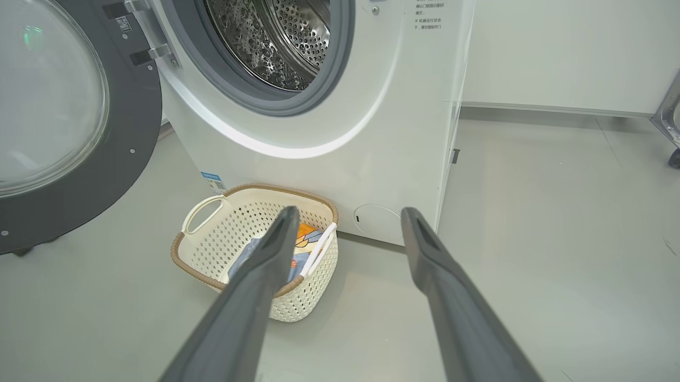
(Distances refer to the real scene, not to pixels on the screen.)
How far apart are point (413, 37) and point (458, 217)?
1.438ft

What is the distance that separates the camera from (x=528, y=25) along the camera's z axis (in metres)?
0.687

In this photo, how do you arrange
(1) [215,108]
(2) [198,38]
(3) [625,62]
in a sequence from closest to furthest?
1. (2) [198,38]
2. (1) [215,108]
3. (3) [625,62]

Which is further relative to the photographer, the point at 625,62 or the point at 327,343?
the point at 625,62

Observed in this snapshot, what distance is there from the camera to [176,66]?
0.469 m

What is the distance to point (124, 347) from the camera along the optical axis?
49.4 centimetres

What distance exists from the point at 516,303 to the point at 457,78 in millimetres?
393

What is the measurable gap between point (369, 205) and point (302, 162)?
0.150m

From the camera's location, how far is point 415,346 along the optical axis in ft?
1.398

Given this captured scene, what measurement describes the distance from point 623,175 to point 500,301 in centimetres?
54.2

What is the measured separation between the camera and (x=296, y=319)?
0.473 metres

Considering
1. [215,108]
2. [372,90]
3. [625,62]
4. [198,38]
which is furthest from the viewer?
[625,62]

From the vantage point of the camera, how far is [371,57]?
33.9 centimetres

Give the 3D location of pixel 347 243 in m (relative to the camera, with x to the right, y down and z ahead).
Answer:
(0.017, 0.078, 0.602)

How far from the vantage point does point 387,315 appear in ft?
1.547

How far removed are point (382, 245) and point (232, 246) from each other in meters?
0.340

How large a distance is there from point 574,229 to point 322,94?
59.3 cm

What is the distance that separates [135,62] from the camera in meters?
0.416

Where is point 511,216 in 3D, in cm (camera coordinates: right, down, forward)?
(39.9, 1.4, 59.7)

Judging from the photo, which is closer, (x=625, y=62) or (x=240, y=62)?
(x=240, y=62)

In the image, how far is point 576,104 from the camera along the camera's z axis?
2.487 ft

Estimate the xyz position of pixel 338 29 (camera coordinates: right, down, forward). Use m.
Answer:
(-0.001, -0.233, 0.332)
